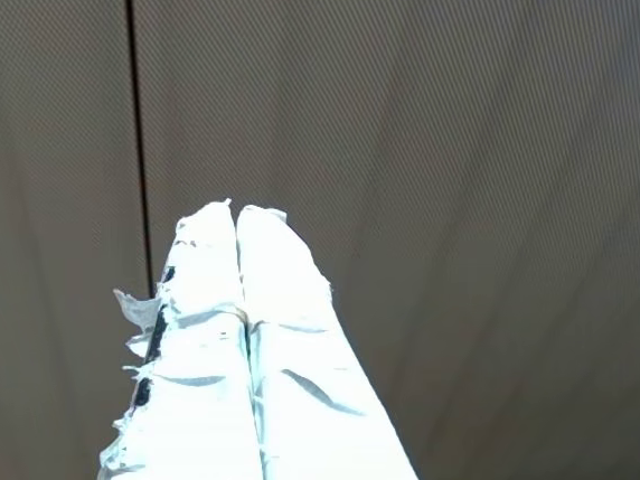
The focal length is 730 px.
Query: Pixel column 619, row 154 to pixel column 104, row 393, how far? (in cm) Reply in plain English.
Result: approx 29.9 cm
Query: Pixel column 112, row 40 to pixel column 332, row 48, how far? (in cm) Reply in plain English.
Result: approx 8.3 cm
Query: Pixel column 257, row 95 to pixel column 442, row 13, how far? (in cm) Reply in plain English.
Result: approx 7.3 cm
